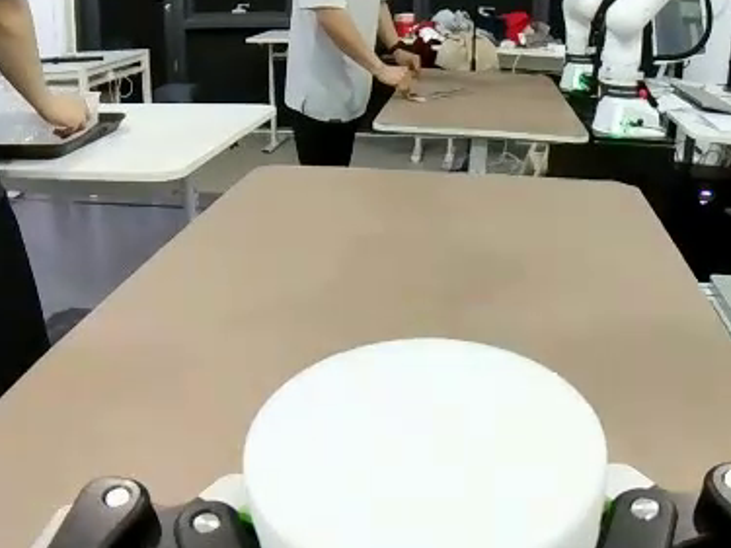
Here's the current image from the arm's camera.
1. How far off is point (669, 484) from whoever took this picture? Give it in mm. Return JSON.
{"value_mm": 412}
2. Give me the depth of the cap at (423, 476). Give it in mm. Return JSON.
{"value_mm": 90}
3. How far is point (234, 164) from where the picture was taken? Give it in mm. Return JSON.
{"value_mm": 4164}
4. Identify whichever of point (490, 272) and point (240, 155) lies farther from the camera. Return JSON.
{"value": "point (240, 155)"}
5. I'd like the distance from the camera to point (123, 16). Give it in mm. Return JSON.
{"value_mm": 4852}
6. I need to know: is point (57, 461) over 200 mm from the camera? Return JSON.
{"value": true}
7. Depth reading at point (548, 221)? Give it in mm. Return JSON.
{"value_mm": 861}
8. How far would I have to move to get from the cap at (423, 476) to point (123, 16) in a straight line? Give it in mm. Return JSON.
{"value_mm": 5456}
